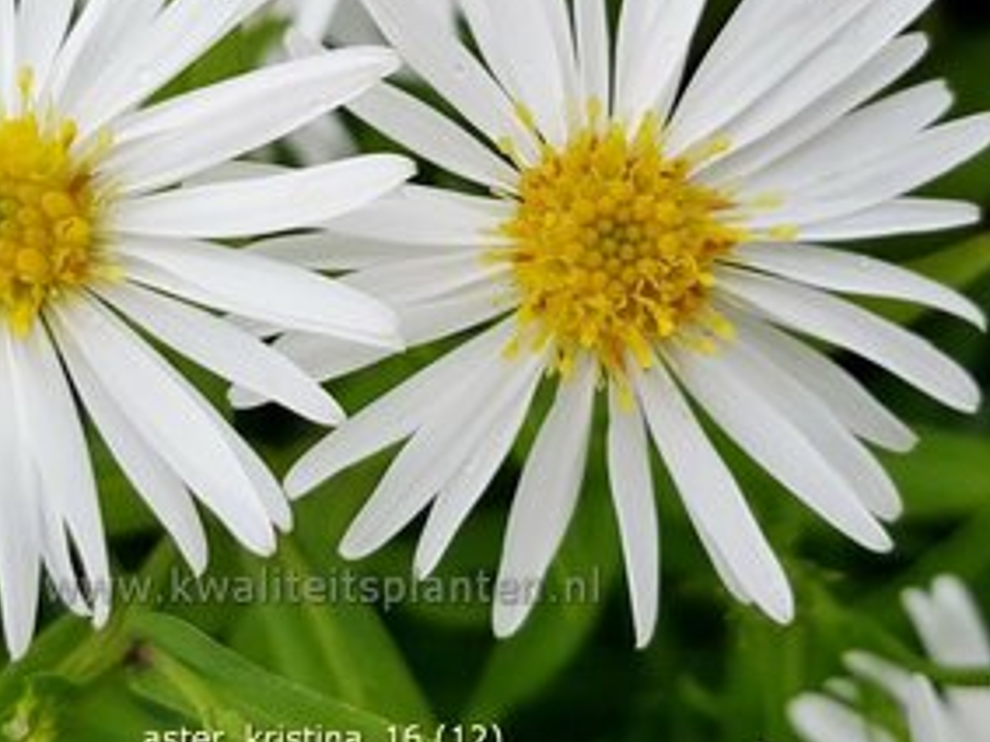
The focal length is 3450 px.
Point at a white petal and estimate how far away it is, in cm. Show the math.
Location: (264, 201)
Opposite edges: (113, 225), (414, 169)
Apparent size = √((414 − 113)² + (225 − 169)²) = 306 px
True size ≈ 1.3 cm
Depth = focal length × true size ÷ apparent size = 3450 × 1.3 ÷ 306 = 14.7 cm
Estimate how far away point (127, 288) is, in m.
0.15
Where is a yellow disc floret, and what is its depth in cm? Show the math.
Location: (613, 246)
Opposite edges: (592, 355), (645, 124)
Apparent size = √((645 − 592)² + (355 − 124)²) = 237 px
True size ≈ 1.0 cm
Depth = focal length × true size ÷ apparent size = 3450 × 1.0 ÷ 237 = 14.6 cm
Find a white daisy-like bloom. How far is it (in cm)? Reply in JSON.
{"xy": [12, 236], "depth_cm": 14.8}
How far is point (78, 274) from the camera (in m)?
0.15
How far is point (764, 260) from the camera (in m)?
0.15
